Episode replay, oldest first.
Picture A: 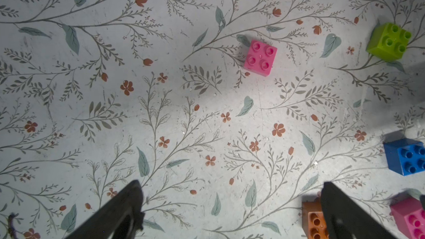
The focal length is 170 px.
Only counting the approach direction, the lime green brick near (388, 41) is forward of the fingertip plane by 142mm.
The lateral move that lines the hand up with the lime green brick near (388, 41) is 177mm right.
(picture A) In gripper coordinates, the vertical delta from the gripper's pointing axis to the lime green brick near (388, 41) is 49mm up.
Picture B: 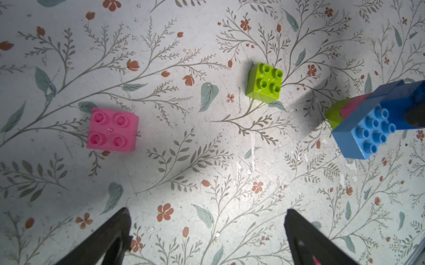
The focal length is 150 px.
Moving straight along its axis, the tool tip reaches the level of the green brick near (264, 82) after 101mm.
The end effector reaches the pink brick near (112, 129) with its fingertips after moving 83mm left, 34mm up and 49mm forward.
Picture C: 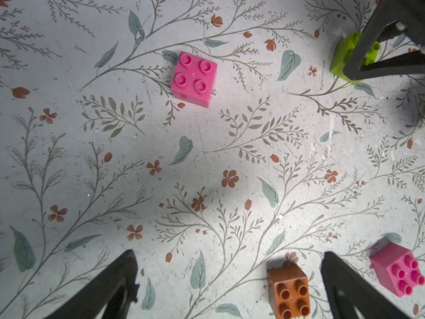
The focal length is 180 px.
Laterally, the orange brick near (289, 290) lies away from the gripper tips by 46mm right.
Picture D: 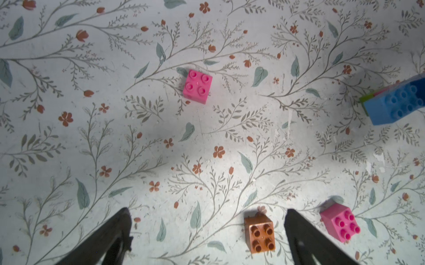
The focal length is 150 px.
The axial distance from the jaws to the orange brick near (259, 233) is 46mm.
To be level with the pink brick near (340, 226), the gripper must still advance 58mm.
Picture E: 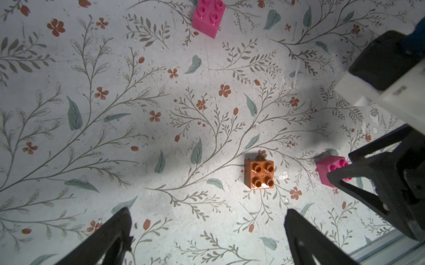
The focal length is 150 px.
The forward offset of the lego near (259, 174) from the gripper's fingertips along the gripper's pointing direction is 79mm.
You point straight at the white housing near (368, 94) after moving 130mm right and 59mm up.
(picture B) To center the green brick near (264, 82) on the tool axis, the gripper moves 55mm right and 62mm up.
